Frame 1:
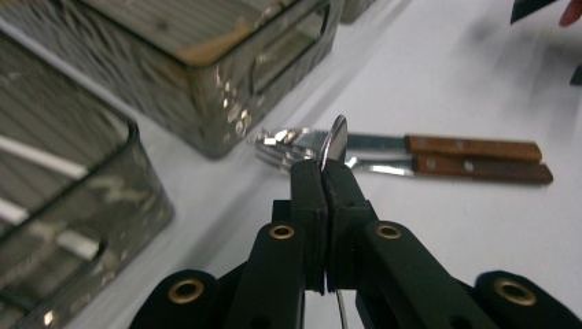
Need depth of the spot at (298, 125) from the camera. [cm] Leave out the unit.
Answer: 21.3
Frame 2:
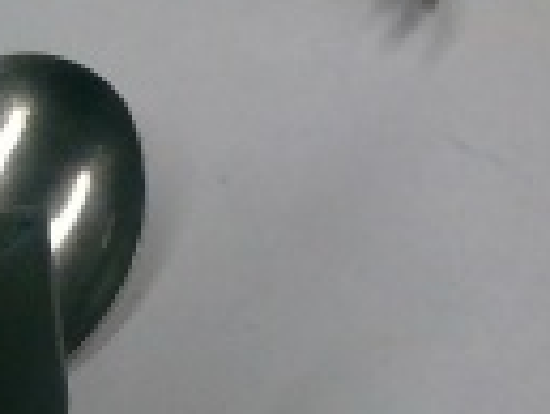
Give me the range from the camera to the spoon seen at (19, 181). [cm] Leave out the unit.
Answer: 13.8
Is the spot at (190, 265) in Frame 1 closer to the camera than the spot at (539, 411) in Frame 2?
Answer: No.
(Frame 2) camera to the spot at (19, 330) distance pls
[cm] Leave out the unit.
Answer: 8.0
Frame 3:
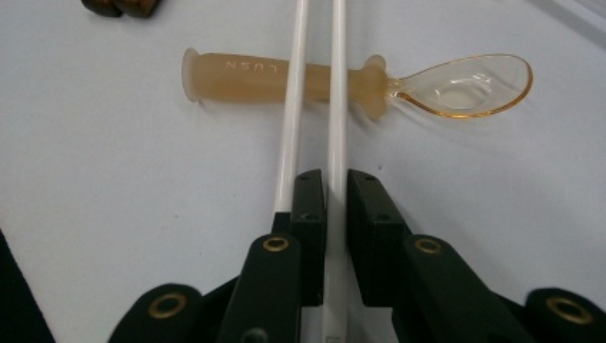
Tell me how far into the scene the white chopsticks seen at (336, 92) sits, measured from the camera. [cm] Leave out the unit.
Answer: 10.9
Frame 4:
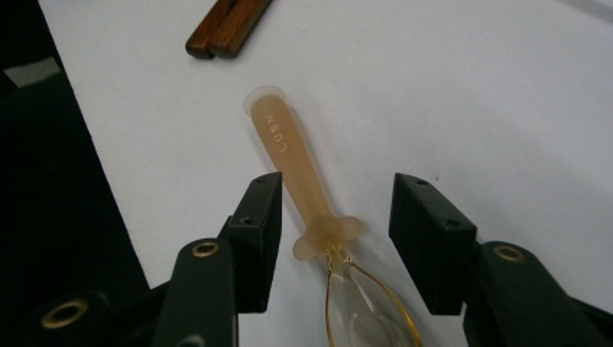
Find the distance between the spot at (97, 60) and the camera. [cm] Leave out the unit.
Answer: 21.4
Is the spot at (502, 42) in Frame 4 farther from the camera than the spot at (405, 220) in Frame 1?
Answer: No.
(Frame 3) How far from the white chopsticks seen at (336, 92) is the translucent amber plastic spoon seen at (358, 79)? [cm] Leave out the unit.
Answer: 1.4
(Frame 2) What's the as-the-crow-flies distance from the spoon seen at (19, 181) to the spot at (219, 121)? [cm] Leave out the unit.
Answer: 4.0
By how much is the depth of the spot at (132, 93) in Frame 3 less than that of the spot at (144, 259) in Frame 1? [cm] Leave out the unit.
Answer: 2.3
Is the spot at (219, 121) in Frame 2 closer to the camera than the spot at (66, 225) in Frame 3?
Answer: No.
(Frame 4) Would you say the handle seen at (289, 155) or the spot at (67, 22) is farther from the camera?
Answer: spot at (67, 22)
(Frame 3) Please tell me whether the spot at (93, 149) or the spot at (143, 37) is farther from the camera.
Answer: spot at (143, 37)
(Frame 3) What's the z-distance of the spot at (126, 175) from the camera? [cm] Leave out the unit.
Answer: 12.0
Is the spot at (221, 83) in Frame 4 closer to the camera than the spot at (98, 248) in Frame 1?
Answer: No.
